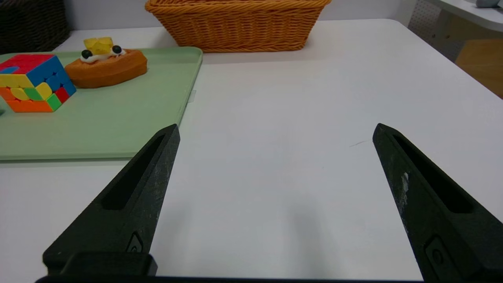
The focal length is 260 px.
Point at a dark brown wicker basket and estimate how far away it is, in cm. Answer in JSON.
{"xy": [33, 24], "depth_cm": 44.2}
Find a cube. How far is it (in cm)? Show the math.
Pixel: (37, 87)
Opposite edges: (38, 54), (38, 111)
Size in the image = 111 - 54 = 57 px
Physical size ≈ 7.3 cm
Distance = focal length × physical size / size in the image = 260 × 7.3 / 57 = 33.3 cm
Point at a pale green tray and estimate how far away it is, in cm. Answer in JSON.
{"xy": [107, 120], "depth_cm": 30.9}
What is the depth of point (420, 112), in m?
0.302
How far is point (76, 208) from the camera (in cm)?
21.9
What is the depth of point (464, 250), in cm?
6.3
